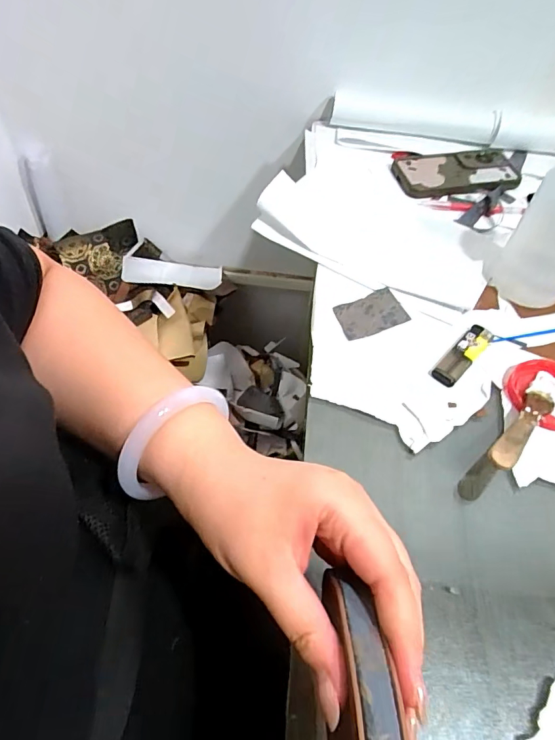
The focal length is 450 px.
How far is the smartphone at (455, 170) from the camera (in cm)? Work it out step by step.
Opposite edges: (393, 177), (521, 171)
Actual span parallel to the image plane ≈ 17.0 cm
Span in pixels = sqrt((521 - 393)^2 + (177 - 171)^2) = 128 px
Depth = focal length * actual span / span in pixels = 450 * 17.0 / 128 = 59.8 cm
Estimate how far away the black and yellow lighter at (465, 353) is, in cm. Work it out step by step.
Opposite edges: (485, 329), (438, 382)
Actual span parallel to the image plane ≈ 6.7 cm
Span in pixels = sqrt((485 - 438)^2 + (382 - 329)^2) = 71 px
Depth = focal length * actual span / span in pixels = 450 * 6.7 / 71 = 42.5 cm
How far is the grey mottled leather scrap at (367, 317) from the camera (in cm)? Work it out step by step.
Opposite edges: (340, 326), (400, 303)
Actual span parallel to the image plane ≈ 6.4 cm
Span in pixels = sqrt((400 - 340)^2 + (326 - 303)^2) = 64 px
Depth = focal length * actual span / span in pixels = 450 * 6.4 / 64 = 45.0 cm
